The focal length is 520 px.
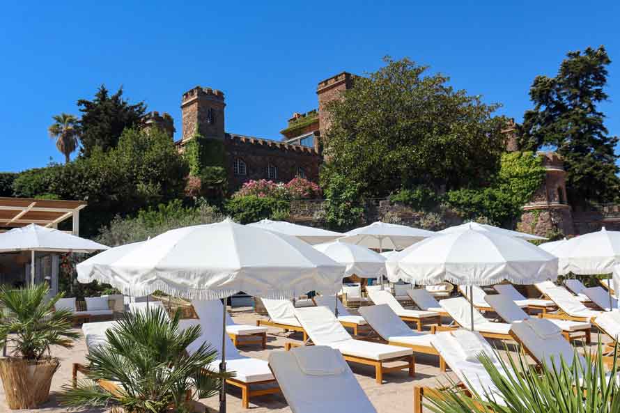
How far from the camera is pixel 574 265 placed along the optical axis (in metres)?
9.68

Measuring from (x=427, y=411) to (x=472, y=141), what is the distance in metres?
24.7

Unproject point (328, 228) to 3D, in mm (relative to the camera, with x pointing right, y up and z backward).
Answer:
(989, -1195, -27953)

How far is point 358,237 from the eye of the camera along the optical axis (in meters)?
13.8

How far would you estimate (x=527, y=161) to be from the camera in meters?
28.4

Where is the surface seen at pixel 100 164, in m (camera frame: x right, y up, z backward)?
(-10.13, 2.06, -25.23)

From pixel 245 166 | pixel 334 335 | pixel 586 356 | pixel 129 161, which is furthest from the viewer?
pixel 245 166

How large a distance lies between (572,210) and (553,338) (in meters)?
29.4

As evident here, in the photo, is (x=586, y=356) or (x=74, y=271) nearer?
(x=586, y=356)

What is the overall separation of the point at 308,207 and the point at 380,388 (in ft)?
71.3

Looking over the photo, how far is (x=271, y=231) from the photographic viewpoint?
211 inches

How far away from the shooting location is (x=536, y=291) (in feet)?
52.6

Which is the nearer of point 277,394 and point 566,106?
point 277,394

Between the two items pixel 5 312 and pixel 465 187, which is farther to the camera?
pixel 465 187

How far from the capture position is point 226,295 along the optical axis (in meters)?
4.14

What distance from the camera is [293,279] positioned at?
14.5 feet

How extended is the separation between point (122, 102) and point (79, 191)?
937 centimetres

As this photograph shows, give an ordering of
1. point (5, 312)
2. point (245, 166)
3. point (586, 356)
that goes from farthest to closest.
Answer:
point (245, 166) → point (5, 312) → point (586, 356)

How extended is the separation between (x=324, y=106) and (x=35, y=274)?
2359 cm

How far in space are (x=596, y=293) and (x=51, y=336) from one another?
12.2 m

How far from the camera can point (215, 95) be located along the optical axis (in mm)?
32125

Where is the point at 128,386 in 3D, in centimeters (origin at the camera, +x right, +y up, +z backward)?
(-140, -139, -403)

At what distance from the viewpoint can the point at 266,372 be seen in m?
6.01
